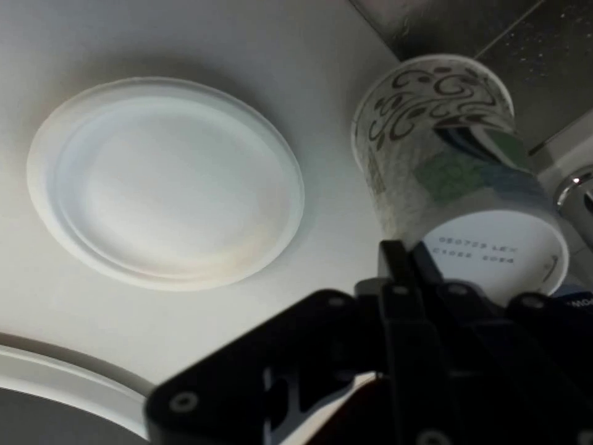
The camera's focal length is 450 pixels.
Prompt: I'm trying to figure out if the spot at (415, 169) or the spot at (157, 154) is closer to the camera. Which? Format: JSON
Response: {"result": "spot at (415, 169)"}

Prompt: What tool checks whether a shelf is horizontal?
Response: A spirit level

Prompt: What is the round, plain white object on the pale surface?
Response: It is a white plate, likely a disposable one.

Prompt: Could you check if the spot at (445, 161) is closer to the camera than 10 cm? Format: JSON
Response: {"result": false}

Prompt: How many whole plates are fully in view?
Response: One

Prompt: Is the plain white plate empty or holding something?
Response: The plate is empty.

